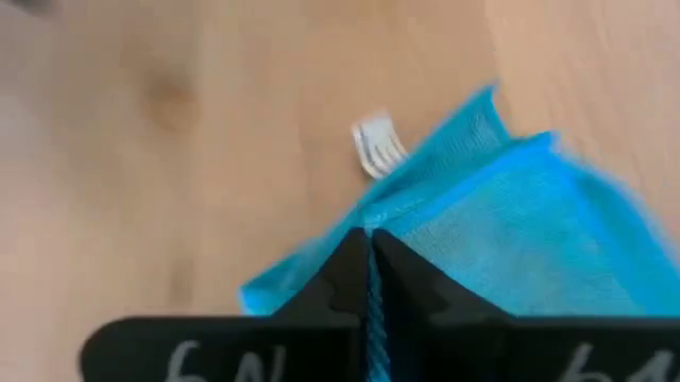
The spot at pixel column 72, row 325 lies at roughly 5.2 in from the camera.
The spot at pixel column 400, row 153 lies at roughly 5.8 in from the camera.
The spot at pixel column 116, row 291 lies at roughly 5.3 in from the camera.
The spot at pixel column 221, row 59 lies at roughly 6.5 in from the camera.
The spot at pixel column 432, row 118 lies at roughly 6.0 in from the camera.
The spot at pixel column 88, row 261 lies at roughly 5.5 in from the camera.
